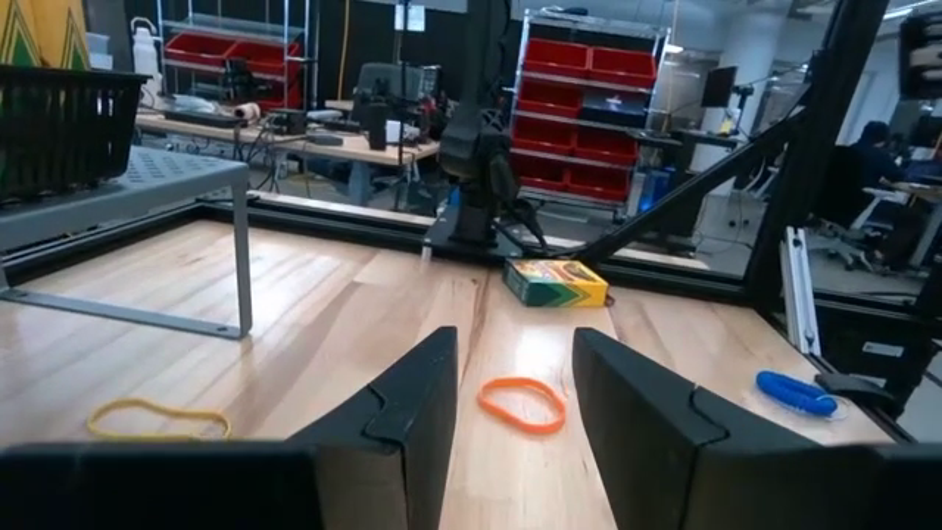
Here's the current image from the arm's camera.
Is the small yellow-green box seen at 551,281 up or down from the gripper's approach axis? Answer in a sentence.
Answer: For pointing at the small yellow-green box seen at 551,281, the required vertical shift in gripper coordinates is down.
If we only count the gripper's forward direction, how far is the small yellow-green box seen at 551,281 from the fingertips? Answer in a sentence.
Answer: The approach-axis offset between the TCP and the small yellow-green box seen at 551,281 is 38 cm.
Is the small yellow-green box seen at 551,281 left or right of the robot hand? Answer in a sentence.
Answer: The side of the gripper that the small yellow-green box seen at 551,281 is on is the right.
